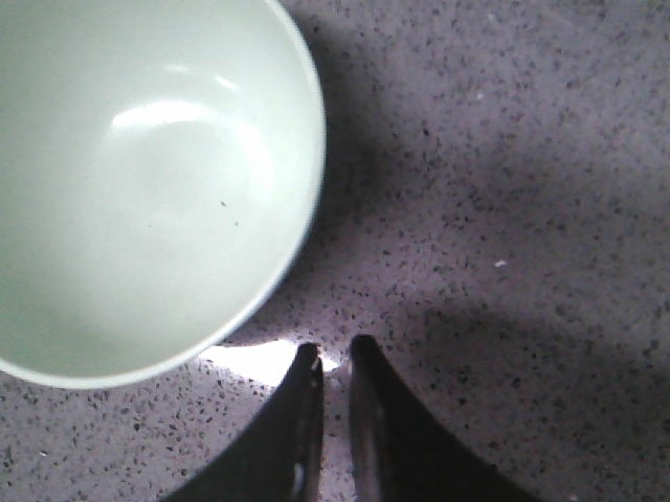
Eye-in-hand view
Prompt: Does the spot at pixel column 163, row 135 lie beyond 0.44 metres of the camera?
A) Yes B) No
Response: B)

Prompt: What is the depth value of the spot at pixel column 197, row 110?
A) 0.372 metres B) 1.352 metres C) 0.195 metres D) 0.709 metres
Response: C)

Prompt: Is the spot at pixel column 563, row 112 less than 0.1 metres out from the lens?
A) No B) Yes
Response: A)

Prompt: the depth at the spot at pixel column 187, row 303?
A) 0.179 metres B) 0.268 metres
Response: A)

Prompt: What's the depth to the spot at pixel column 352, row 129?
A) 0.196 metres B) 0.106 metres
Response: A)

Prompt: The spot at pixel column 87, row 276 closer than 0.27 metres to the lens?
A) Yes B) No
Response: A)

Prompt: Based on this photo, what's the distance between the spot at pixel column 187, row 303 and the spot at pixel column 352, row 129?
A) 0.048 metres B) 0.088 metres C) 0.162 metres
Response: B)

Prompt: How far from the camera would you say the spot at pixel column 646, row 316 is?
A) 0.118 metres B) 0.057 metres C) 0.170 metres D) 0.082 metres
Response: C)

